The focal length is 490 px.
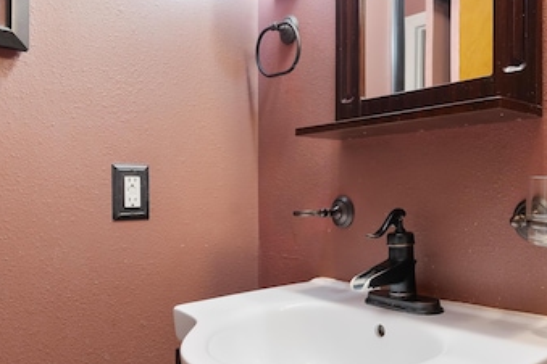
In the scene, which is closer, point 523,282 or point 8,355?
point 523,282

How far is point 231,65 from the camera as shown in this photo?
130cm

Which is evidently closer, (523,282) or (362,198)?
(523,282)

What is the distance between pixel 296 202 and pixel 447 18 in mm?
547

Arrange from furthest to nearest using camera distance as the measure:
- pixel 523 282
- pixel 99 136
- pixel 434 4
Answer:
1. pixel 99 136
2. pixel 434 4
3. pixel 523 282

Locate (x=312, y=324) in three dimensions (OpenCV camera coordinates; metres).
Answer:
(0.08, 0.27, 0.92)

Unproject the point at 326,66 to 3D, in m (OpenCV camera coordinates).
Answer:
(0.13, -0.26, 1.16)

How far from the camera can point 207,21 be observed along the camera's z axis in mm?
1258

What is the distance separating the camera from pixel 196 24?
124 cm

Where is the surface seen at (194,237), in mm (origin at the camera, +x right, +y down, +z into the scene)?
(-184, 137, 1218)

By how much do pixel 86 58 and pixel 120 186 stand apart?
26 centimetres

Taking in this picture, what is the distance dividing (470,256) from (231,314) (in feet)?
1.46

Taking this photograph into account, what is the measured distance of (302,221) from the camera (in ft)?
3.96

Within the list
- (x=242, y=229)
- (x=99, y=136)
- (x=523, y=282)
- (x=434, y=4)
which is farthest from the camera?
(x=242, y=229)

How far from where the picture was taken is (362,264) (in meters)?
1.06

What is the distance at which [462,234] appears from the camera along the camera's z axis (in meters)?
0.87

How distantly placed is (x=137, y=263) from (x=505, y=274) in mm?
775

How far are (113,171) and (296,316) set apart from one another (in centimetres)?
50

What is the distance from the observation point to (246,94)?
132cm

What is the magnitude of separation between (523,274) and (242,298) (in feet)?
1.78

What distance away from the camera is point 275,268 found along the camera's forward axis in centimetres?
128

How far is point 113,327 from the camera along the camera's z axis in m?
1.10
